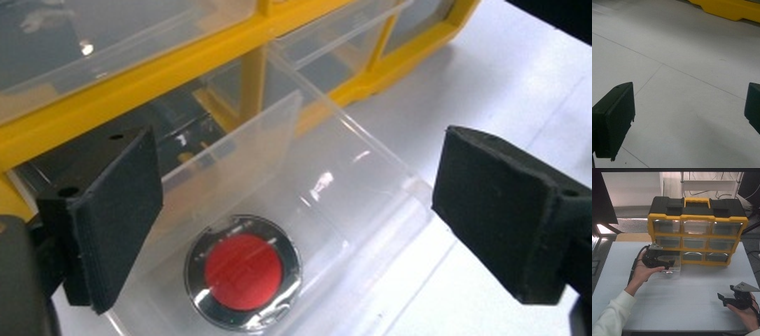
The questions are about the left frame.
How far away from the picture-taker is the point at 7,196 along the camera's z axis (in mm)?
117

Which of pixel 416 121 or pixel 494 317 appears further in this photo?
pixel 416 121

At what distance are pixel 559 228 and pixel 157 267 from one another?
202 mm

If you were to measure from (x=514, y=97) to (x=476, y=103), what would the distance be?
4.4cm

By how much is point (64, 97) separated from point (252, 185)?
127 millimetres

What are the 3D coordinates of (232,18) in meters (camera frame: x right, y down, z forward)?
(-0.028, -0.065, 0.158)

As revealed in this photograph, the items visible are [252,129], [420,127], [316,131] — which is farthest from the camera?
[420,127]

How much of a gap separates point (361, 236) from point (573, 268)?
0.175 m

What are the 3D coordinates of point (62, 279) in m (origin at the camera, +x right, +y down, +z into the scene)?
(-0.048, 0.023, 0.070)

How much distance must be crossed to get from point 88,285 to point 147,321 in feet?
0.478

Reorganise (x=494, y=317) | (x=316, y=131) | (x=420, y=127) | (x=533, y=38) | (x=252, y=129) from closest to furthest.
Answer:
1. (x=252, y=129)
2. (x=316, y=131)
3. (x=494, y=317)
4. (x=420, y=127)
5. (x=533, y=38)

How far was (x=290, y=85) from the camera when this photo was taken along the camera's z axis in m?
0.179

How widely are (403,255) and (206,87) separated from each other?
180 millimetres

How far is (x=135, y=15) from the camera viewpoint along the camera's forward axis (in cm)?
12.5

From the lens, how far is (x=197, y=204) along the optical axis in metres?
0.184

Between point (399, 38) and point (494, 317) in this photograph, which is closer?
point (494, 317)

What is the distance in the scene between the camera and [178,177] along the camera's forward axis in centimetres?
14.2

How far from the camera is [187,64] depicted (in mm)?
147

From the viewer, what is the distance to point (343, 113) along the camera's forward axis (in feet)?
0.532

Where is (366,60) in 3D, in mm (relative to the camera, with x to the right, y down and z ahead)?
(54, -83, 284)

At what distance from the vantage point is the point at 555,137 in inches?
12.95

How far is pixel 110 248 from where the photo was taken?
0.075 meters

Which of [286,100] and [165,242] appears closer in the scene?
[286,100]
